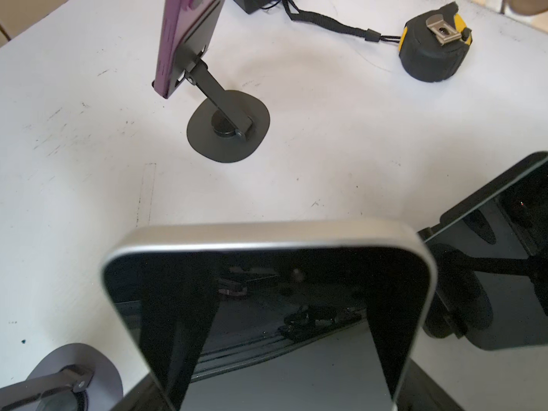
Operator: To drag the purple-cased phone at pixel (171, 38) toward the centre of the photo, which way should it be pulled, right or left?
[A] right
[B] left
Robot: A
Operator: Is `depth(the purple-cased phone at pixel (171, 38)) - depth(the yellow-and-black tape measure at pixel (431, 43))` negative or positive?
[A] positive
[B] negative
Robot: B
Operator: If the lens is focused on the yellow-and-black tape measure at pixel (431, 43), should I tell the photographer to turn the focus farther or nearer to sharpen the purple-cased phone at pixel (171, 38)?
[A] farther
[B] nearer
Robot: B
Operator: Do you agree or disagree: the gripper isn't to the left of the yellow-and-black tape measure at pixel (431, 43) in the wrist camera image.
[A] agree
[B] disagree
Robot: B
Operator: Slicing the image top to bottom at a point between the purple-cased phone at pixel (171, 38) and the yellow-and-black tape measure at pixel (431, 43), would the purple-cased phone at pixel (171, 38) be in the left or right half?
[A] right
[B] left
Robot: B
